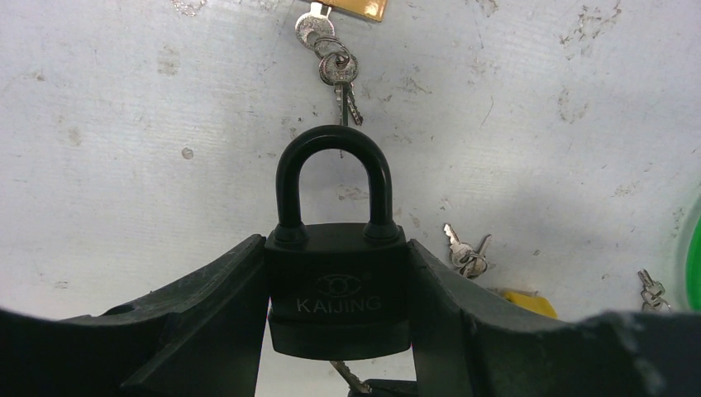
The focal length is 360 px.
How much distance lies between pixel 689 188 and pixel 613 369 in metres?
0.338

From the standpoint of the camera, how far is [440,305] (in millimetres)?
83

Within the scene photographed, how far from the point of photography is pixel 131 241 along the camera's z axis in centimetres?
22.6

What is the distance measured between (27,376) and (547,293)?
33.5cm

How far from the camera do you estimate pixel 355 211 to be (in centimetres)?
23.9

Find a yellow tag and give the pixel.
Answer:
(522, 302)

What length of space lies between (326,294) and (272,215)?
11.2 centimetres

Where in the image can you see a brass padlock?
[364, 9]

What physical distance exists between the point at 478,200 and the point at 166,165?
7.97 inches

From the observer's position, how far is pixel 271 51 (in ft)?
0.622

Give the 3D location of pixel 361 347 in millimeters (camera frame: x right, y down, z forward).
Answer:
(5, 54, 134)

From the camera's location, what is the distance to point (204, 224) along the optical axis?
0.748 ft

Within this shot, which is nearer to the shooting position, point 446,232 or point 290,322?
point 290,322

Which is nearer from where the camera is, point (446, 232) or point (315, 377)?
point (446, 232)

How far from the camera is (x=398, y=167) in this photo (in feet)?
0.754

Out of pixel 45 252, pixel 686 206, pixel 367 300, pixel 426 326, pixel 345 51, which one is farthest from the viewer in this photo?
pixel 686 206

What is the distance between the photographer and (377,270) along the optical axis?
13.0 cm

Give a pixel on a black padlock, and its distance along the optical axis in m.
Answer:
(339,289), 0.130 m

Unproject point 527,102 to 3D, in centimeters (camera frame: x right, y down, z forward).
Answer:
(11.2, -6.3, 22.3)

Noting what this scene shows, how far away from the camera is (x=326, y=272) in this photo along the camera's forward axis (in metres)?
0.129
